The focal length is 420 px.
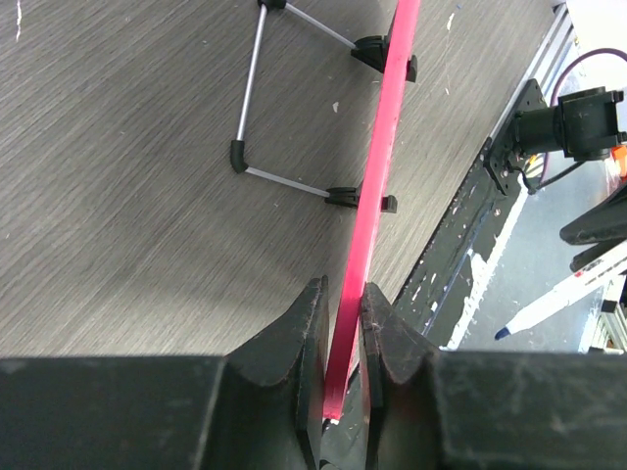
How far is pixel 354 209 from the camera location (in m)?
0.418

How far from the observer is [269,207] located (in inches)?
14.26

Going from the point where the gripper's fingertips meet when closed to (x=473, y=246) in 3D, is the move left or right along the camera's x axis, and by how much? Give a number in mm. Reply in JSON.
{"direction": "right", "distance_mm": 201}

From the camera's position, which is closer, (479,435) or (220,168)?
(479,435)

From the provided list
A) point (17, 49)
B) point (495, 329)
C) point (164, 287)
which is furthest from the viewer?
point (495, 329)

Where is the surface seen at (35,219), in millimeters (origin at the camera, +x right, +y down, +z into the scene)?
(-166, -9, 266)

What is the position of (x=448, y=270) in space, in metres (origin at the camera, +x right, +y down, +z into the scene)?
(0.167, 0.044, 0.511)

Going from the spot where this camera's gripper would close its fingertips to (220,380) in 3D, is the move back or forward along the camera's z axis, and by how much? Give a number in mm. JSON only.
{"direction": "back", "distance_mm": 109}

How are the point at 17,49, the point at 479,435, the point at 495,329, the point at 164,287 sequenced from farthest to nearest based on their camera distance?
the point at 495,329 → the point at 164,287 → the point at 17,49 → the point at 479,435

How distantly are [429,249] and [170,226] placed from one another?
11.69 inches

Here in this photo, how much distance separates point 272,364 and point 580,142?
56.5 centimetres

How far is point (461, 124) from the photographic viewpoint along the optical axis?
20.76 inches

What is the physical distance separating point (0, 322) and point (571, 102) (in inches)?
23.58

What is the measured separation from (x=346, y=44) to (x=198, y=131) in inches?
7.15

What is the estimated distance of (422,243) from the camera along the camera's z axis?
0.482 m

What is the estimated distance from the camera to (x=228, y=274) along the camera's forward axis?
340mm

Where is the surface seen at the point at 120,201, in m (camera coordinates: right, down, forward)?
(-0.129, -0.023, 0.294)

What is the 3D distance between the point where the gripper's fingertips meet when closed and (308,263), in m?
0.237

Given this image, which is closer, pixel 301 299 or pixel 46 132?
pixel 301 299

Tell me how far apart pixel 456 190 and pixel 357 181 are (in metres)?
0.168

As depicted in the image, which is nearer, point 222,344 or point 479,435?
point 479,435

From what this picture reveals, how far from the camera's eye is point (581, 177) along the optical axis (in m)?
0.758

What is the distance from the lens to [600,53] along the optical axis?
726 mm

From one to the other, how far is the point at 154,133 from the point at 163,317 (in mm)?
131

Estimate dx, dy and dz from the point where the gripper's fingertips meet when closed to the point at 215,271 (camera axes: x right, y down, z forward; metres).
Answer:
(-0.085, 0.010, 0.185)

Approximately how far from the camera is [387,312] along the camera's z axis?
10.8 centimetres

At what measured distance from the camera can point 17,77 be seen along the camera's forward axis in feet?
0.855
